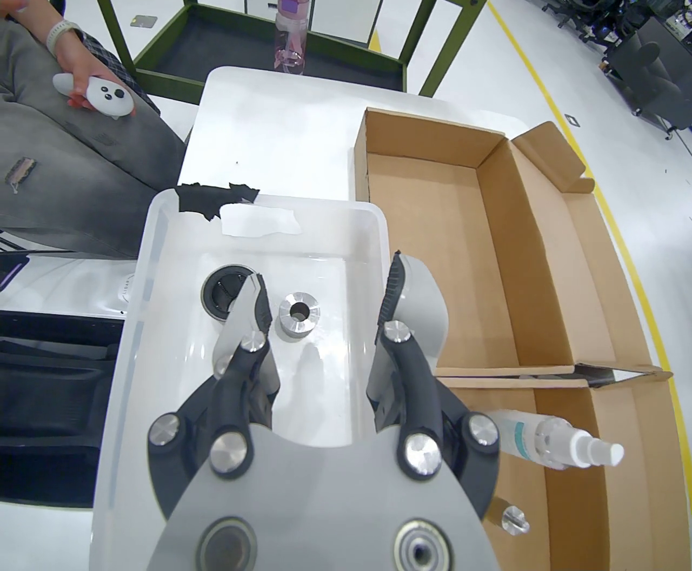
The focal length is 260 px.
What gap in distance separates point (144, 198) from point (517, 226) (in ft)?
2.130

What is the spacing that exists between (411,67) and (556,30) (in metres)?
2.651

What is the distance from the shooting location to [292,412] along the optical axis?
0.257m

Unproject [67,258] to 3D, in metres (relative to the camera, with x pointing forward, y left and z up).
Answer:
(0.483, 0.537, 0.033)

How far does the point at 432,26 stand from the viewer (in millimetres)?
1867

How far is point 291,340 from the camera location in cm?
28.1

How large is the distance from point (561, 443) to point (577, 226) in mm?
420

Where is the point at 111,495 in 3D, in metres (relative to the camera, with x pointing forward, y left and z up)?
(0.139, 0.135, -0.131)

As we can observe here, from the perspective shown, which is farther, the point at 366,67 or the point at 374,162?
the point at 366,67

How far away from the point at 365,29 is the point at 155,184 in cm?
160.3

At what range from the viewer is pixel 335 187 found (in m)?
0.361

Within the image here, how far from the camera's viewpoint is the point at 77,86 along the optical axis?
37.3cm

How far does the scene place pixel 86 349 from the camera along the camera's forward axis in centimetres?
55.3

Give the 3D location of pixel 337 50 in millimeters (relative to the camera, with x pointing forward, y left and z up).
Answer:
(725, 4, 655)

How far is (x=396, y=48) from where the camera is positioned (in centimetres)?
161.1

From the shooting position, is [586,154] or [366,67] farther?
[586,154]

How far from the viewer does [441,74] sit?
0.462 m

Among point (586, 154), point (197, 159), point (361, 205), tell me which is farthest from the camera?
point (586, 154)

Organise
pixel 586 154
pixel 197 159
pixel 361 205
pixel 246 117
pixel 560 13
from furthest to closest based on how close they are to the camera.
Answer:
pixel 560 13
pixel 586 154
pixel 246 117
pixel 197 159
pixel 361 205

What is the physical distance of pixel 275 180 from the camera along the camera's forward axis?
350 mm

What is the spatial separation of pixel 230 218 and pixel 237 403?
0.688 ft

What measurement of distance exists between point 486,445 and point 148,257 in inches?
9.00

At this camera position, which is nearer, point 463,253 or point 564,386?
point 564,386
